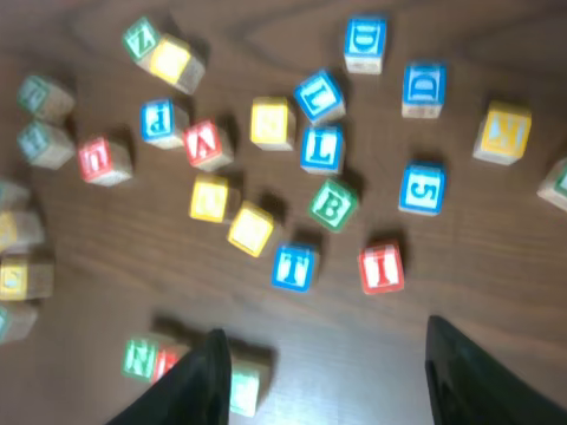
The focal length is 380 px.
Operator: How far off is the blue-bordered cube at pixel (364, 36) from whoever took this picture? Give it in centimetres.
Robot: 30.2
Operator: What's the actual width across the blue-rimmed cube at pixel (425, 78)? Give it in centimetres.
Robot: 3.1
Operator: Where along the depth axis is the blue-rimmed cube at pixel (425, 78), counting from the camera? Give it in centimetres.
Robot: 29.1
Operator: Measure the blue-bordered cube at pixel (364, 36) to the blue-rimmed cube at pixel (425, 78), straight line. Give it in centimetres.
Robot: 6.0
